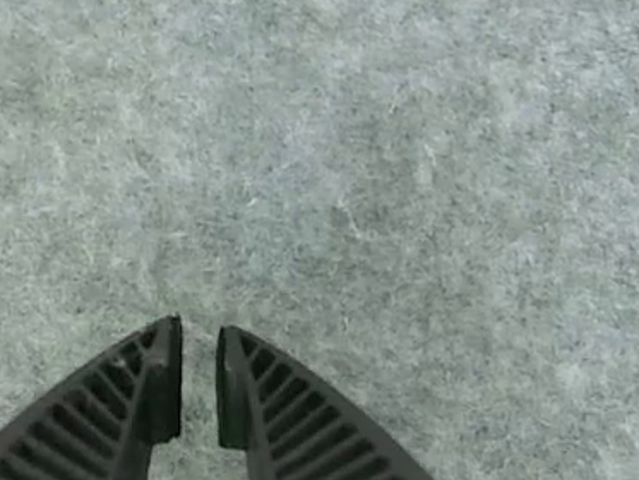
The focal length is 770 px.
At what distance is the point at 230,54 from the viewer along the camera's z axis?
0.230 metres

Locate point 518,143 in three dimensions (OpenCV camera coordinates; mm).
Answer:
(61, -30, 244)

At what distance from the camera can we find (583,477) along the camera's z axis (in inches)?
8.45

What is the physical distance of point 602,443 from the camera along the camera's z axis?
0.219 meters

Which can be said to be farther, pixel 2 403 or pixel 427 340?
pixel 427 340

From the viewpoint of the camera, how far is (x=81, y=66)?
0.217 m

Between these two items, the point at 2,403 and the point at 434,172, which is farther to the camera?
the point at 434,172

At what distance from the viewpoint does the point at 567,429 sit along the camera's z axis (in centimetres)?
21.8

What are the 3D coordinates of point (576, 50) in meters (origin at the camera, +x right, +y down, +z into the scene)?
(0.084, -0.063, 0.262)

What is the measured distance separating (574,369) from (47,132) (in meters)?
0.161

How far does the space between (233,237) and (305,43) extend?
6.8cm

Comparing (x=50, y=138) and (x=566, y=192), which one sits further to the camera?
(x=566, y=192)

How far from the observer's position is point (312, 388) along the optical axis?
117mm

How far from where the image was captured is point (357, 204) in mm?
225

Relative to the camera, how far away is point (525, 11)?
0.262 m

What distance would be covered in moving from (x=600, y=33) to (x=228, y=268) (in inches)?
6.00

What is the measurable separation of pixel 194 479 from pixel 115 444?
0.093 meters

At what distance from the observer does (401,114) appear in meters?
0.238

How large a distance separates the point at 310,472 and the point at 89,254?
120 mm

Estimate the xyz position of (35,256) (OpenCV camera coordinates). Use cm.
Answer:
(-7.4, 0.4, 19.7)

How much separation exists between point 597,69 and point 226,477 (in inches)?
6.91
